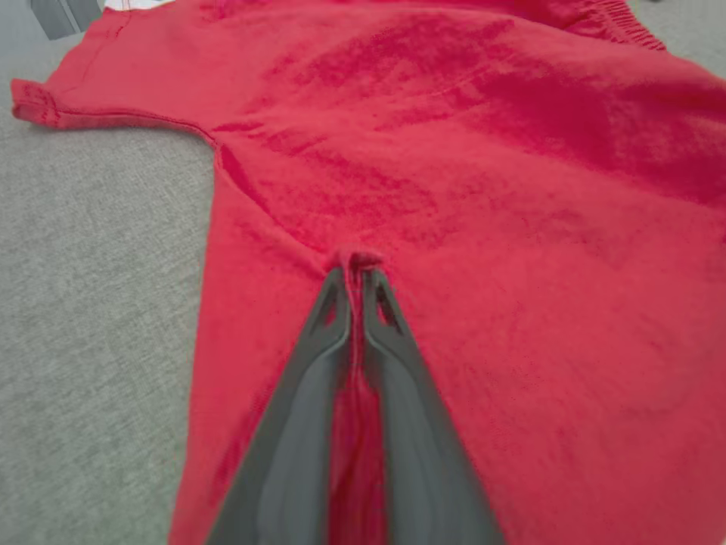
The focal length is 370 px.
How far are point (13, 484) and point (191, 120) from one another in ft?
0.42

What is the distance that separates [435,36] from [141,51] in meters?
0.16

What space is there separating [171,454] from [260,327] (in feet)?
0.12

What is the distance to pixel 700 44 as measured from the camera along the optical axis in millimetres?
240

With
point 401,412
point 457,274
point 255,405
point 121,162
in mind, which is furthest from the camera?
point 121,162

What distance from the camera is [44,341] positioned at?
9.9cm

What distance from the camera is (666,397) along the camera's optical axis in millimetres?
104

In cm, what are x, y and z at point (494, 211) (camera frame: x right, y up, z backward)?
(4.4, 2.1, -12.6)

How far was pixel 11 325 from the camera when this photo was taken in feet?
0.33

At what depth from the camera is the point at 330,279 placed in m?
0.10

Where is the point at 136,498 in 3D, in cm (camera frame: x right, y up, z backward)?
(-5.3, -5.3, -8.3)

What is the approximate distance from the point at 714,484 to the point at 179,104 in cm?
21.8

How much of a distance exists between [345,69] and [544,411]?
5.83 inches

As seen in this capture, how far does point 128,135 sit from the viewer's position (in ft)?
0.49

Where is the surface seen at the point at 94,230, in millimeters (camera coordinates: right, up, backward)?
(-92, 14, -120)

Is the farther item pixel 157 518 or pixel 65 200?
pixel 65 200

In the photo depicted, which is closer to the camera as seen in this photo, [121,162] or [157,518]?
[157,518]

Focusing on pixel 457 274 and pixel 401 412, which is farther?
pixel 457 274

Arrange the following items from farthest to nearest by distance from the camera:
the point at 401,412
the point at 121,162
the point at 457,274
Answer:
the point at 121,162 > the point at 457,274 > the point at 401,412

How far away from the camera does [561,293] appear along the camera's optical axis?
0.12 m

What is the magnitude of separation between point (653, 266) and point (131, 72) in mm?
240

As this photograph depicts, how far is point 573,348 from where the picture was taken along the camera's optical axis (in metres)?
0.11

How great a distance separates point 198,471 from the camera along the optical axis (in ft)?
0.28
